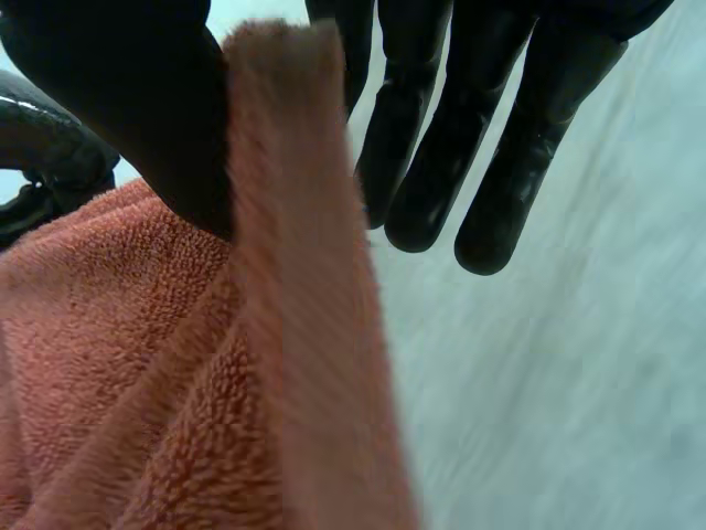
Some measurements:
the surface at x=686, y=160 to the surface at x=526, y=357 dist (m): 0.341
the surface at x=435, y=415 camera depth (m): 0.622
camera range to the surface at x=686, y=160 (m): 0.581
viewer distance to the surface at x=447, y=324 (m): 0.656
camera distance difference the surface at x=498, y=281 vs the surface at x=546, y=494 (m): 0.107
